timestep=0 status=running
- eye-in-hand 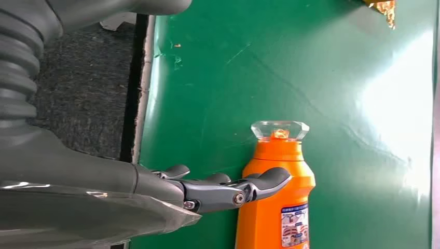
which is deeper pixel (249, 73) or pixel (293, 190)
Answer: pixel (249, 73)
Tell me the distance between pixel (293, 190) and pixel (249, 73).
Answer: about 11.4 centimetres
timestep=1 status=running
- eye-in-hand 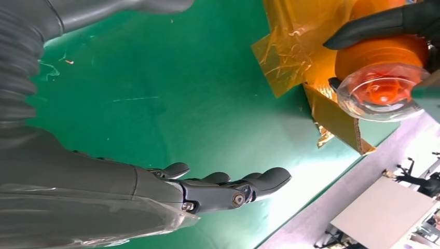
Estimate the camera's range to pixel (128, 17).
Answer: about 27.8 centimetres
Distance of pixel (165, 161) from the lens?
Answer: about 37.4 centimetres
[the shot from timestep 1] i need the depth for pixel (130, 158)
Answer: about 33.8 centimetres
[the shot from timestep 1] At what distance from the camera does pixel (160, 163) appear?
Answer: about 36.9 centimetres
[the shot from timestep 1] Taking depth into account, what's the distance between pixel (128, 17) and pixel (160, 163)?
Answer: about 21.3 centimetres
